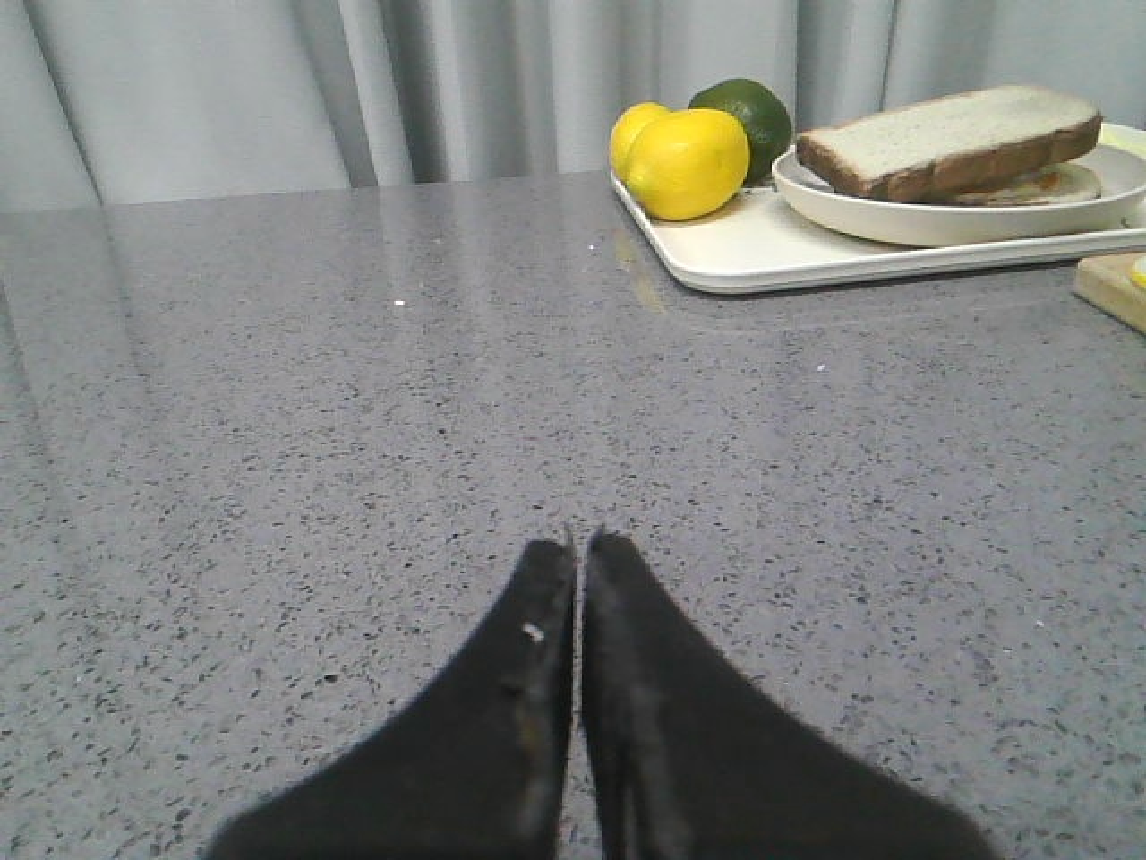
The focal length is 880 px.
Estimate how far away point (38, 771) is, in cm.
19.0
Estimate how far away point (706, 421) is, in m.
0.30
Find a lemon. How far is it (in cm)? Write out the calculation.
Pixel: (686, 162)
Edge pixels: (624, 164), (747, 164)
Apparent size = 747 - 624 = 123 px
Physical size ≈ 7.4 cm
Depth = focal length × physical size / apparent size = 880 × 7.4 / 123 = 52.9 cm
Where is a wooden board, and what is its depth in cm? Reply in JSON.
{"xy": [1103, 282], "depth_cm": 37.0}
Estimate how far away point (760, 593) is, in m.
0.22
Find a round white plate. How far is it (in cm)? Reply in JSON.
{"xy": [921, 224], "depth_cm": 43.3}
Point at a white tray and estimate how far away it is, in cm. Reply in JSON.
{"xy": [754, 246], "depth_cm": 48.2}
